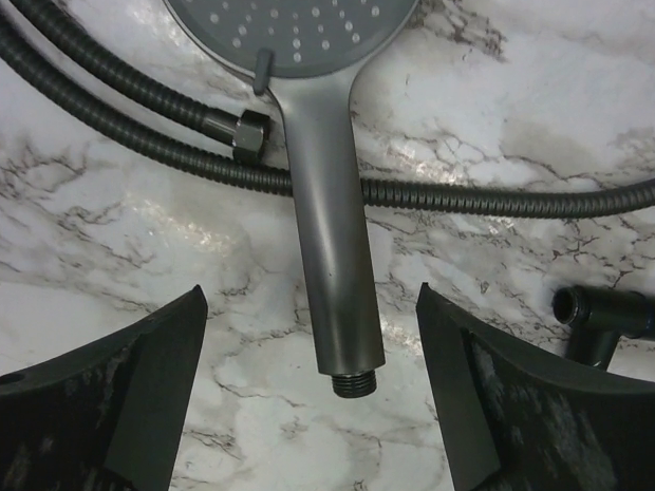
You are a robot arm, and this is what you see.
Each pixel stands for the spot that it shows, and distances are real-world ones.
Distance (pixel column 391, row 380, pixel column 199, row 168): 160 millimetres
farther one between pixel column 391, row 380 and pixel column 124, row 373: pixel column 391, row 380
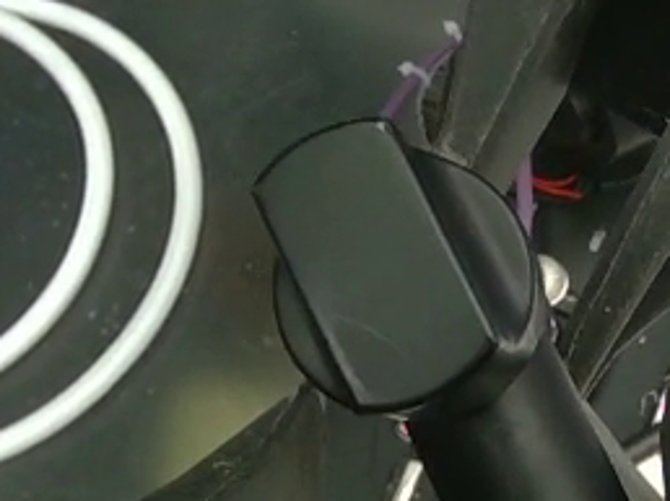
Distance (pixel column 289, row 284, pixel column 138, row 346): 470 millimetres
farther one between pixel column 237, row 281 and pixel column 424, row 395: pixel column 237, row 281
